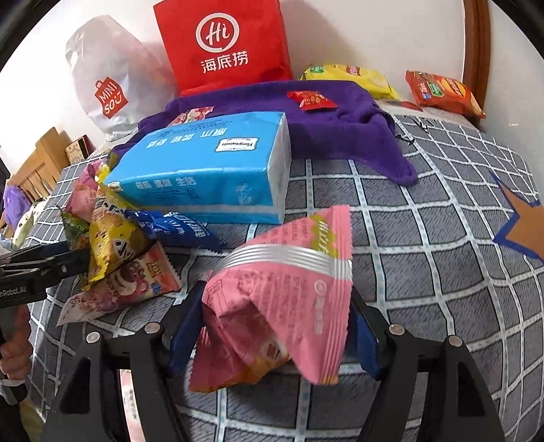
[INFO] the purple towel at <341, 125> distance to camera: 17.8 cm
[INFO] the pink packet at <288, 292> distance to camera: 7.9 cm
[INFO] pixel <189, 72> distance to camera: 34.2 cm
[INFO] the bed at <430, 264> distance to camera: 11.7 cm
